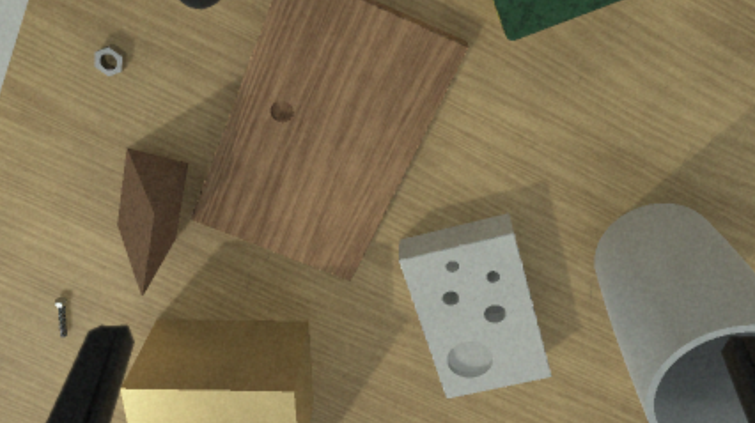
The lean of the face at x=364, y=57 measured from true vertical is 90°.
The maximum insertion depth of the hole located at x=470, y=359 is 0.2in.
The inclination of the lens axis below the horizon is 61°.
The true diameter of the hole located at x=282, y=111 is 0.5in.
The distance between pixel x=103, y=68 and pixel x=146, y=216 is 3.0in.
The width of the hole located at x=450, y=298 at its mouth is 0.4in.
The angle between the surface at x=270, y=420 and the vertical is 90°.
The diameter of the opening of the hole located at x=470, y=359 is 1.0in.
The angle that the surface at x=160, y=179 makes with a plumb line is 0°.
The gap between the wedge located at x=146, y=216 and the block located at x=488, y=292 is 4.6in.
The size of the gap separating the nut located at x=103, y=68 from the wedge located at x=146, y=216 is 1.6in.
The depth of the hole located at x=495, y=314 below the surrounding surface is 0.3in.
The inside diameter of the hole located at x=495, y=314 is 0.5in.
